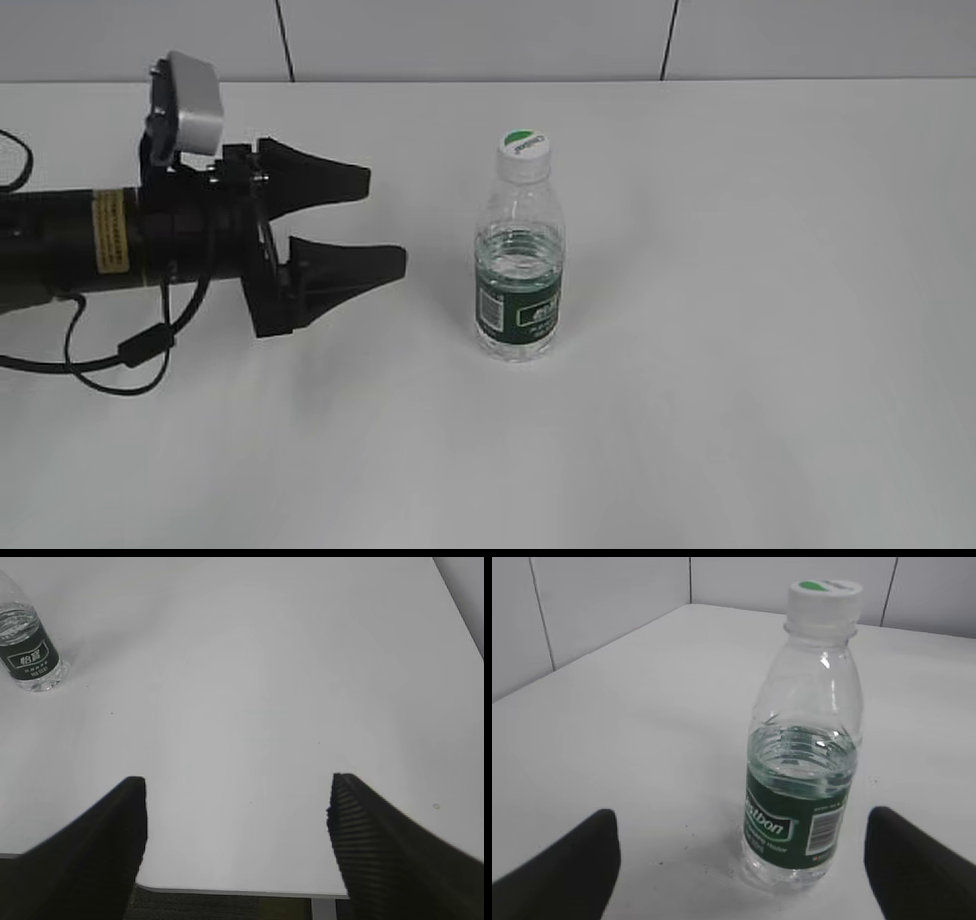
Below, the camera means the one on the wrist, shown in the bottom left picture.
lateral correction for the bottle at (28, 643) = Left
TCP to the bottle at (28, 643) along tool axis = 28.5 centimeters
